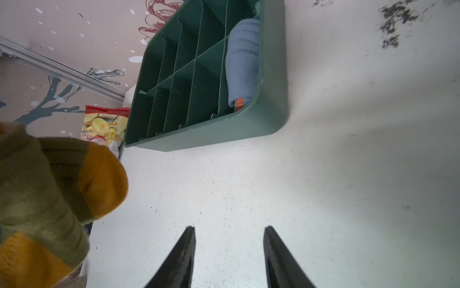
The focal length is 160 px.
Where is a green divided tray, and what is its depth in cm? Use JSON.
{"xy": [176, 103], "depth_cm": 26.3}
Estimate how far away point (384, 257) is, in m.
0.122
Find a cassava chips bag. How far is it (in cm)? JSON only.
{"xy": [104, 123], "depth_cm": 54.6}
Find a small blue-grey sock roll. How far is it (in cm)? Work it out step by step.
Pixel: (241, 58)
Opposite edges: (240, 98), (244, 19)
Apparent span = √((244 - 240)² + (98 - 19)²) = 79 px
Real span ≈ 8.7 cm
Distance = focal length · real span / apparent span = 160 · 8.7 / 79 = 17.6 cm
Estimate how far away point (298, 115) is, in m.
0.192
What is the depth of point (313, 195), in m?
0.161
